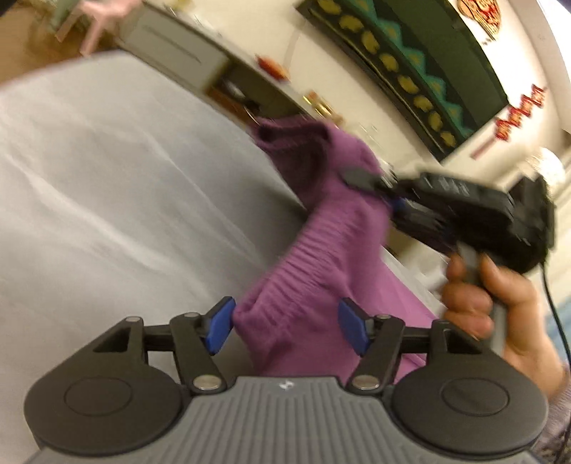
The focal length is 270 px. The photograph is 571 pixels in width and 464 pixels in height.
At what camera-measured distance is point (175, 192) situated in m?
0.225

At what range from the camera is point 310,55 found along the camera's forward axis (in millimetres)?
1273

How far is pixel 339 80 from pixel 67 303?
1684 mm

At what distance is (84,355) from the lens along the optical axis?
60 mm

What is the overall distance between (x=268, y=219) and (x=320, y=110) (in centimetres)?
140.2

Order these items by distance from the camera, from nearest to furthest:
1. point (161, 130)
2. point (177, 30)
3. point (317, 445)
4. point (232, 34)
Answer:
1. point (317, 445)
2. point (161, 130)
3. point (177, 30)
4. point (232, 34)

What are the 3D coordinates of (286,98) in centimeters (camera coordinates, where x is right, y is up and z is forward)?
(-0.2, 72.6, 118.9)

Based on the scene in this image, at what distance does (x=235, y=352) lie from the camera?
0.175 m

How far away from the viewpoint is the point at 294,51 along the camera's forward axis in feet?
4.139

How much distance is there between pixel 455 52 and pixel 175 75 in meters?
1.625

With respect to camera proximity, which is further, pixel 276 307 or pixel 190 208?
pixel 190 208

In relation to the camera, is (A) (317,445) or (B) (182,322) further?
(B) (182,322)

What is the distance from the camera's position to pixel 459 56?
3.533 feet

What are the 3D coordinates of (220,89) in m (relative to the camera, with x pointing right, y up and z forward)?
(-0.339, 0.792, 1.172)

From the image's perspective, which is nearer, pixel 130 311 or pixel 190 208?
pixel 130 311

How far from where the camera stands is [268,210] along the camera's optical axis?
32.8 centimetres

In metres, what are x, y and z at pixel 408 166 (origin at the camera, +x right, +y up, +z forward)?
(0.875, 0.561, 1.735)

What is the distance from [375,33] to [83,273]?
5.399 feet

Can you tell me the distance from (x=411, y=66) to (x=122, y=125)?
1.608m

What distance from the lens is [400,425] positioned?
0.158ft

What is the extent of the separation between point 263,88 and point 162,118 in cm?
131.7

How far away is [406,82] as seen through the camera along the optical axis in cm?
125.8

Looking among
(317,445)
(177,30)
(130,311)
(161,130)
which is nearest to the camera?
(317,445)
